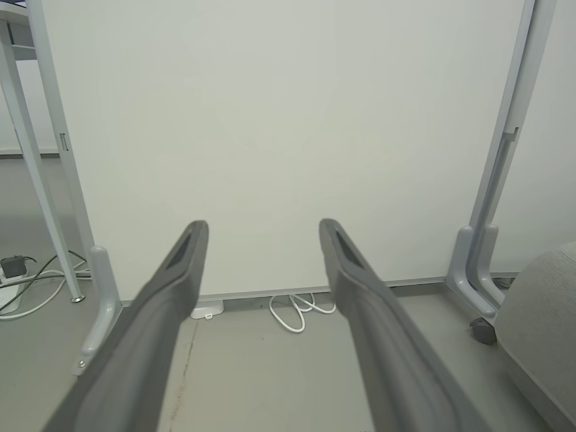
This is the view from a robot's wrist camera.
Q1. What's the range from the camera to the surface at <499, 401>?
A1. The depth is 24.1 in.

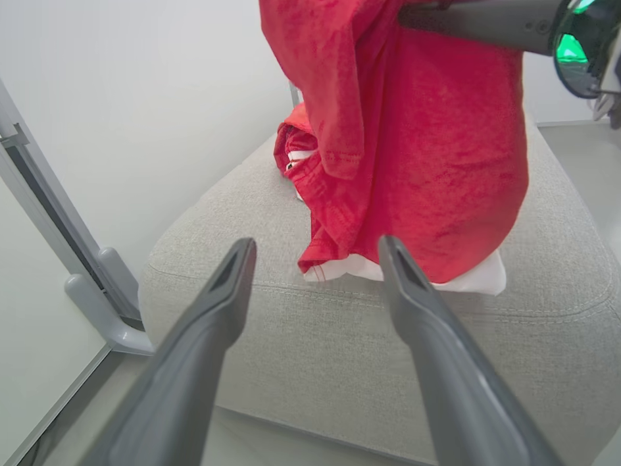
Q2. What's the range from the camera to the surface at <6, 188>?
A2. The depth is 19.2 in.

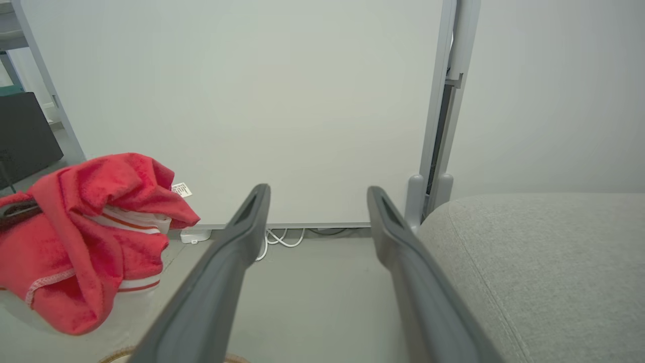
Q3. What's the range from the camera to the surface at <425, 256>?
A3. The depth is 2.8 in.

